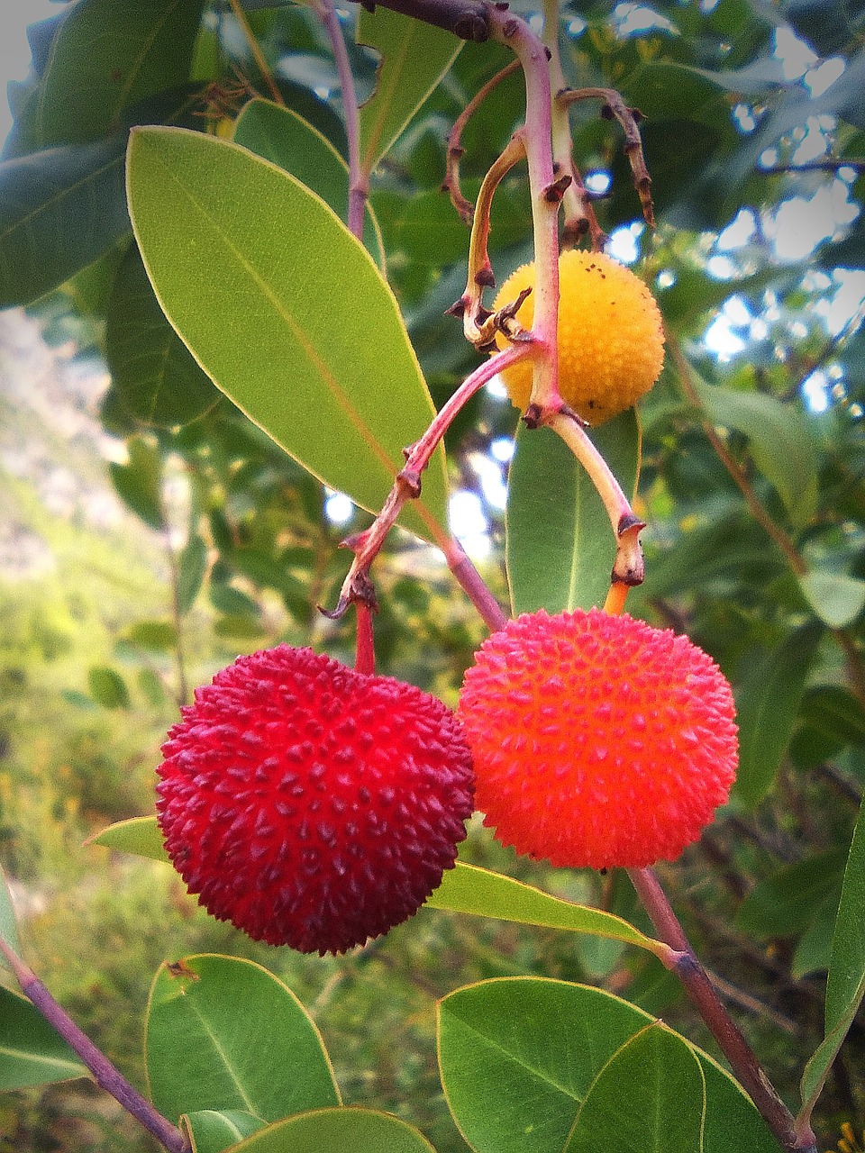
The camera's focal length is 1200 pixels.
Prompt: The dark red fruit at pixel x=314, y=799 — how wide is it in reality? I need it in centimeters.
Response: 2.2 centimeters

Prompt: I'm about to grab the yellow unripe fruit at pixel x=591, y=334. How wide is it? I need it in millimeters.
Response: 15 millimeters

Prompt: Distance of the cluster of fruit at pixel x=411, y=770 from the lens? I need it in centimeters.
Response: 8.5 centimeters

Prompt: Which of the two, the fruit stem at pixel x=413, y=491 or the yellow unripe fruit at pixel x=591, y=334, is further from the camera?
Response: the yellow unripe fruit

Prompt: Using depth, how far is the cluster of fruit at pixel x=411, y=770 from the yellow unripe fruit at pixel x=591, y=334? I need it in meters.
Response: 0.045 meters

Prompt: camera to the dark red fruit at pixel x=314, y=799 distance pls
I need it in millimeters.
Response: 83 millimeters

